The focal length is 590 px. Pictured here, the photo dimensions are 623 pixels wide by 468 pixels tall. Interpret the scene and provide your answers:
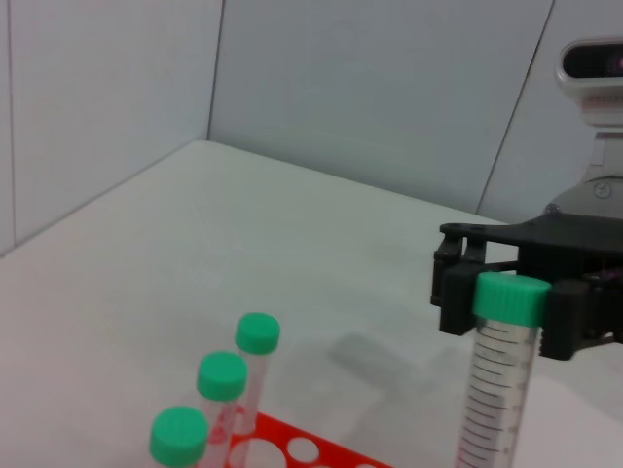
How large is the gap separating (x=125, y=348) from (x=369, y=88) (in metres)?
0.461

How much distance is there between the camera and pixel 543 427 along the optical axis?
44.1 cm

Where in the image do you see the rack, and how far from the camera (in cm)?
(302,449), 30.5 cm

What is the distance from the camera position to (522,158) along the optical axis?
73.8 centimetres

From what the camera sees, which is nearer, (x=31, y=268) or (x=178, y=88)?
(x=31, y=268)

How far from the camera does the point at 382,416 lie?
1.357 feet

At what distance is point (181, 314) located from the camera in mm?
465

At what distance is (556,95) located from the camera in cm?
69.7

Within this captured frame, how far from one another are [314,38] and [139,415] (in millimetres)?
511

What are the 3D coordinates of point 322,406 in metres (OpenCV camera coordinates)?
(0.012, 0.117, 0.411)

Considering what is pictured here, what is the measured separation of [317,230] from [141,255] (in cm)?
19.7

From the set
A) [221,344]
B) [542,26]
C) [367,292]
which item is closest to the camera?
[221,344]

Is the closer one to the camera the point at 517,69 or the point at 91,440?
the point at 91,440

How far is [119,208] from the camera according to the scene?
0.589 metres

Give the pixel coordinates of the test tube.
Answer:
(495, 389)

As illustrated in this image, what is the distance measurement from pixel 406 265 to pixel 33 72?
380 mm

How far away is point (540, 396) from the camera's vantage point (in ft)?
1.549

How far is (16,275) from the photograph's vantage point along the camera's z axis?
1.519ft

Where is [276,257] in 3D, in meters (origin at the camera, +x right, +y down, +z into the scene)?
(-0.027, 0.021, 0.570)
